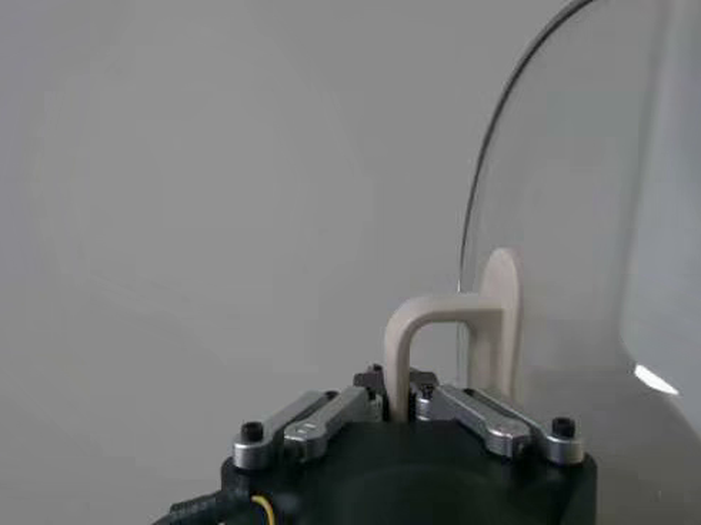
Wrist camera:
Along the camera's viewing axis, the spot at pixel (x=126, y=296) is 27.5 inches out.
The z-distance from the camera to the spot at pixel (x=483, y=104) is 21.8 inches.
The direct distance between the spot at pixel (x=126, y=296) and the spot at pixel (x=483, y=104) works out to 22.1 inches.
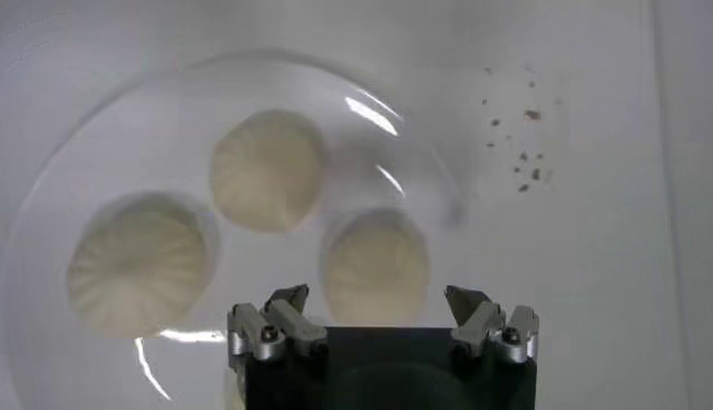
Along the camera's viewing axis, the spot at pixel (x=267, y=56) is 11.6 inches out.
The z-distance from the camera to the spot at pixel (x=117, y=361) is 9.8 inches.
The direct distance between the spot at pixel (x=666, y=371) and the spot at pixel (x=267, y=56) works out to 18.5 inches.
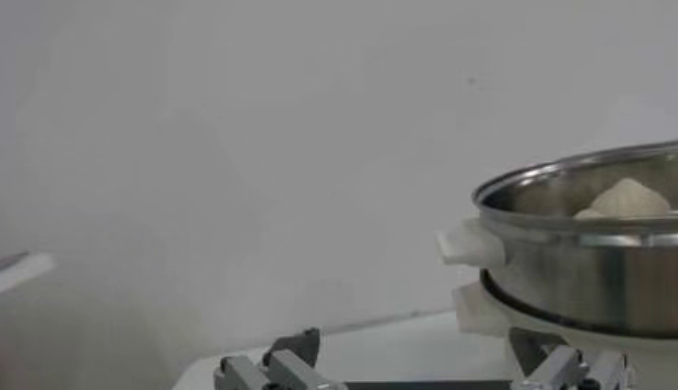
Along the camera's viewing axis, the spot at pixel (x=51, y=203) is 28.7 inches out.
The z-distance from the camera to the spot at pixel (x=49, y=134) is 28.1 inches.
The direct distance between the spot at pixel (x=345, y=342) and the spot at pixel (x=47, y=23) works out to 23.2 inches.
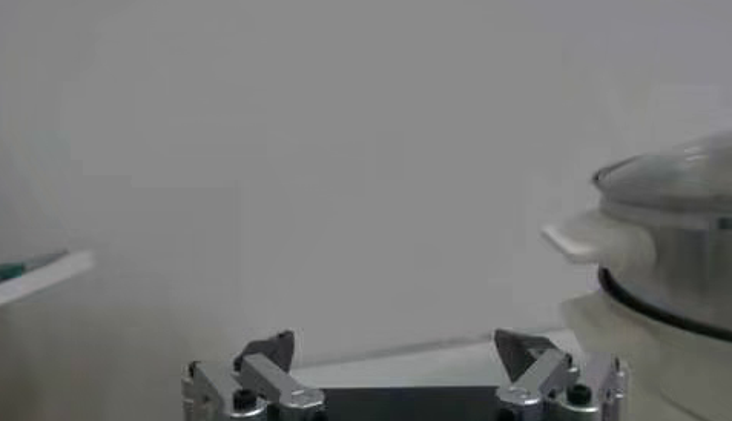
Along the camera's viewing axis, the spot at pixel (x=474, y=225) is 24.8 inches out.
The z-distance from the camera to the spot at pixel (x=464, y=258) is 25.1 inches.
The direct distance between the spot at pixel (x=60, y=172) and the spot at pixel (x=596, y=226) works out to 26.2 inches.
